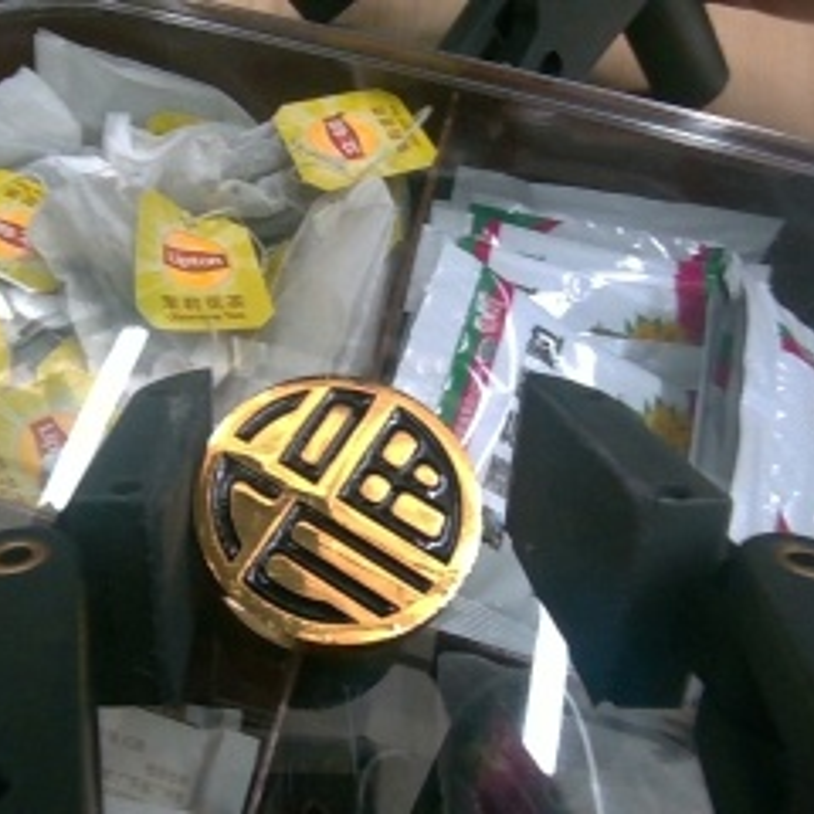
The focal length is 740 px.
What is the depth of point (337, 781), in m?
0.115
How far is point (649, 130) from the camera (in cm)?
16.5
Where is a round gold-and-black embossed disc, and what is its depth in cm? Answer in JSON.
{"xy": [337, 496], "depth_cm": 8.7}
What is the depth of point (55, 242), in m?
0.153
